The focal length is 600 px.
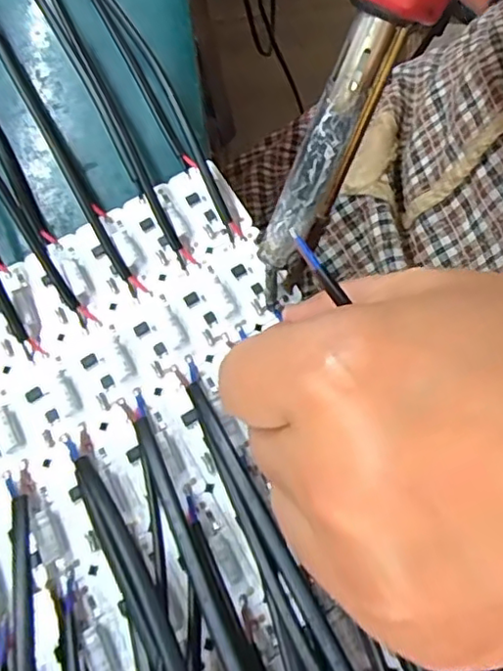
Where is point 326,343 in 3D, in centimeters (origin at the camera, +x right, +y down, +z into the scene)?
(1.6, 0.1, 12.7)

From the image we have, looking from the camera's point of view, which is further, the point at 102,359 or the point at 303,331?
the point at 102,359

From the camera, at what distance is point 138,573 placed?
189mm

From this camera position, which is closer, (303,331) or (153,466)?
(303,331)

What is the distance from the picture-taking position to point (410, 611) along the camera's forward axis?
0.127 metres

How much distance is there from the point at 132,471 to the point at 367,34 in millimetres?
154

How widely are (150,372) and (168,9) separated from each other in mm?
165

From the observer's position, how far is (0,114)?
0.251 m

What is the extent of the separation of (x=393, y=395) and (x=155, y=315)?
0.121 m

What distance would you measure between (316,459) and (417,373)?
0.026m

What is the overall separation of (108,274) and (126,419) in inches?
2.04

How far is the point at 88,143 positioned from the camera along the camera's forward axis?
9.54 inches

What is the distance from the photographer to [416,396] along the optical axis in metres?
0.120

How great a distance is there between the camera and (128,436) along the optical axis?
0.701ft

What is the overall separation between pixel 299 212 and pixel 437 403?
81mm

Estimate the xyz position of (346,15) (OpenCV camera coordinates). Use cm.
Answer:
(20.5, -68.8, 115.3)

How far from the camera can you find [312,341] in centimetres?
13.0

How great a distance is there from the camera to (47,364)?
0.221m

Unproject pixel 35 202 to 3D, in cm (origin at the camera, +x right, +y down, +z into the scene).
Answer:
(-8.4, -5.4, 23.9)

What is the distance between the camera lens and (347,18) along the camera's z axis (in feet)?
3.805
